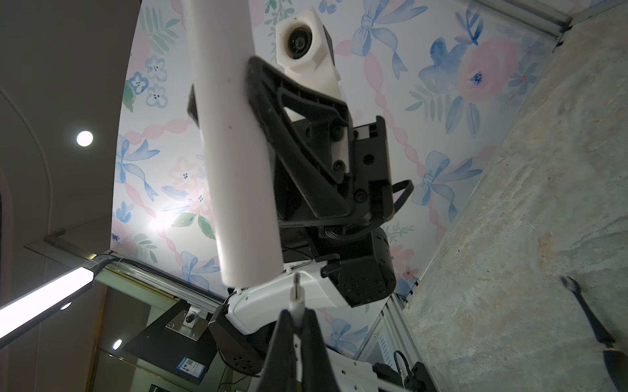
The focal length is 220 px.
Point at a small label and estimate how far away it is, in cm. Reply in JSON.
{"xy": [190, 368], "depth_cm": 60.3}
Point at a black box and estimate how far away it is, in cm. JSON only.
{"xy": [159, 343], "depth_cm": 63.1}
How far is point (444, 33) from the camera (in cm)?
53.1
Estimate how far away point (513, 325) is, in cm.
34.5
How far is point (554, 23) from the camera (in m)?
0.48
